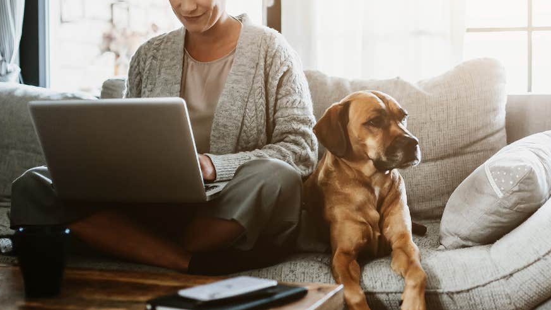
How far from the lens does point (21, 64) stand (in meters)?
3.36

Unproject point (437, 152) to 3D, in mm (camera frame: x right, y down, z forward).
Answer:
(497, -8, 1821)

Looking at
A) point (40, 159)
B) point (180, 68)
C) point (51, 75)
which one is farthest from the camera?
point (51, 75)

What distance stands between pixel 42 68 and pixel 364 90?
83.0 inches

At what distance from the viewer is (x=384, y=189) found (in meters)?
1.54

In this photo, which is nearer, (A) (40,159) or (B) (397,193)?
(B) (397,193)

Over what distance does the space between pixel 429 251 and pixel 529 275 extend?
0.32 metres

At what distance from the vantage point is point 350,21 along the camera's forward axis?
108 inches

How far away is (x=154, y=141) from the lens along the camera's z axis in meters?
1.19

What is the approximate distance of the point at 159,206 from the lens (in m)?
1.48

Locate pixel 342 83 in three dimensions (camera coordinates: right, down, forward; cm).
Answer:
(22, -24, 202)

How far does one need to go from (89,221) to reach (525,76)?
2.16m

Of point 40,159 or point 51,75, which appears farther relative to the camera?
point 51,75

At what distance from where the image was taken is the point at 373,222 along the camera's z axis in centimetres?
148

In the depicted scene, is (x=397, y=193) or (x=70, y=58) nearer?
(x=397, y=193)

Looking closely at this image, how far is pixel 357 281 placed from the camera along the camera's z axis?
133 cm

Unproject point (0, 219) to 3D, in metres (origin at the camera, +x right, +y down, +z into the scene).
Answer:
(-0.90, 0.21, 2.11)

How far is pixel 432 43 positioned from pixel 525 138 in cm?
99

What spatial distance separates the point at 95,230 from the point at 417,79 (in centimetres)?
165

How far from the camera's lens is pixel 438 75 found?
192cm

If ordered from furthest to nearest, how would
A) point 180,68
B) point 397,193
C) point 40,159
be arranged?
point 40,159, point 180,68, point 397,193

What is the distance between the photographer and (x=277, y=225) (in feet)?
4.68

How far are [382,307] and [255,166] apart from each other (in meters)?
0.42
